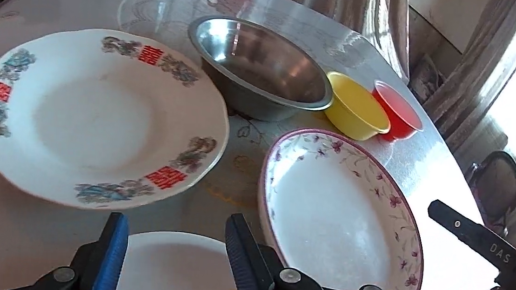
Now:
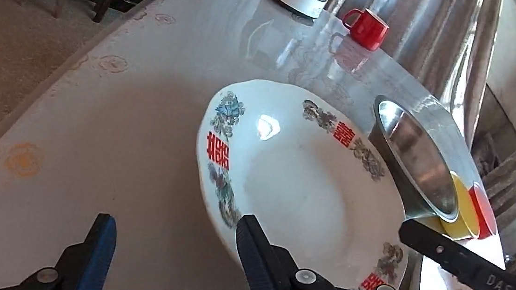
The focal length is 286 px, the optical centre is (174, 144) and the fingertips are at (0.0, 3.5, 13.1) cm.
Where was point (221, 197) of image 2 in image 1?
out of view
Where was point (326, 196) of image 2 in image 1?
[130, 112]
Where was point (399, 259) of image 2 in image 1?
[210, 150]
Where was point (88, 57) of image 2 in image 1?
out of view
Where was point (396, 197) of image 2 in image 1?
[213, 95]
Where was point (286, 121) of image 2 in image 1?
[84, 59]
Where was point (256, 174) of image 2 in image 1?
[46, 105]
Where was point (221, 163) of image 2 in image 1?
out of view
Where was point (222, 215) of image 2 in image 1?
out of view
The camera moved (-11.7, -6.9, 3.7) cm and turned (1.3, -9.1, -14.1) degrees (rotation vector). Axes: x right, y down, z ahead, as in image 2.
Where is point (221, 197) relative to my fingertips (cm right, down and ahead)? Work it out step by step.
Match in image 1: out of view, so can't triangulate
Depth by eye ≈ 14.6 cm
Right of the camera = (x - centre x) · depth / focal length = (221 - 174) · 14.6 / 286 = 2.4 cm
Down from the camera = (y - centre y) · depth / focal length = (197 - 144) · 14.6 / 286 = 2.7 cm
From the fingertips = (right, down, depth) - fingertips = (2.4, 2.7, 14.6) - (0.0, 3.5, 13.1) = (2.4, -0.8, 1.5) cm
Between the fingers? no
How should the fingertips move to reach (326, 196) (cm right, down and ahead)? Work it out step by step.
Match in image 1: (130, 112)
Lens distortion: too large to triangulate
Depth by eye ≈ 21.0 cm
Right of the camera ≈ 12.6 cm
Down from the camera ≈ 4.3 cm
From the fingertips = (right, down, depth) - fingertips = (12.6, 4.3, 21.0) - (0.0, 3.5, 13.1) = (12.6, 0.8, 7.9) cm
Between the fingers? no
